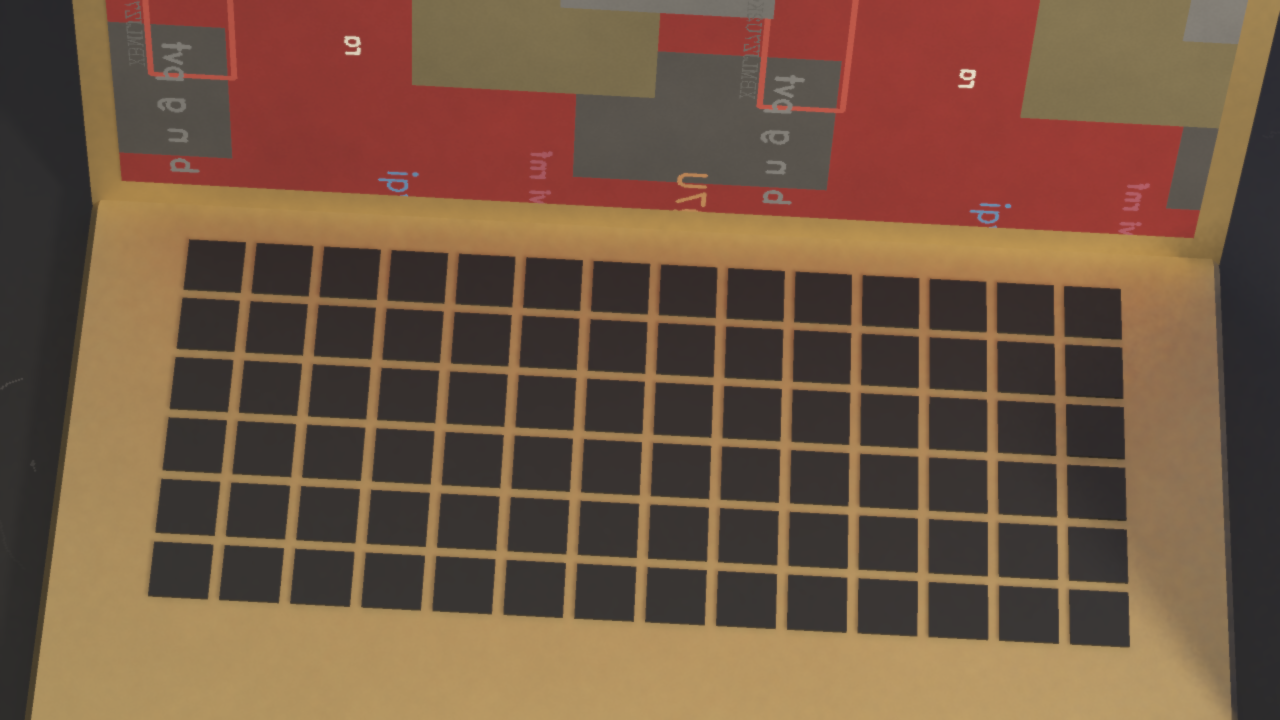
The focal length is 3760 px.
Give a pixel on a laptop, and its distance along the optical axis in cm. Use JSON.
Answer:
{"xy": [650, 361], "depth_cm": 104.4}

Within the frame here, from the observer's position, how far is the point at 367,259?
105.6cm

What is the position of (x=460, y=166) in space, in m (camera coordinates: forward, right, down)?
(1.048, -0.050, -0.054)

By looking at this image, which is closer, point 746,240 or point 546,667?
point 546,667

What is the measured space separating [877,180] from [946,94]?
0.038 metres

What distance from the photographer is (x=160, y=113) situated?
1036 mm

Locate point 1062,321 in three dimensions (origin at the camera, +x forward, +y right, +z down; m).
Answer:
(1.055, 0.119, -0.011)

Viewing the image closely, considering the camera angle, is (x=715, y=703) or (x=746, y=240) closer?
(x=715, y=703)

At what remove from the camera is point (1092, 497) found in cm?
102.7

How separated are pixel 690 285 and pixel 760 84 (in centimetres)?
6.7

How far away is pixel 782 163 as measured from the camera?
1042mm

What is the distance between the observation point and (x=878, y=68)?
39.89 inches

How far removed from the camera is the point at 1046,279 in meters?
1.062

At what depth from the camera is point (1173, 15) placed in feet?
3.264

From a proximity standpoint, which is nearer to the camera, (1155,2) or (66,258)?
(1155,2)

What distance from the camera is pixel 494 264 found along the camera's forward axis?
1.056 meters

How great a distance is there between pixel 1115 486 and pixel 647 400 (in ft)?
0.429

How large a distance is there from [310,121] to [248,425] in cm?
8.6
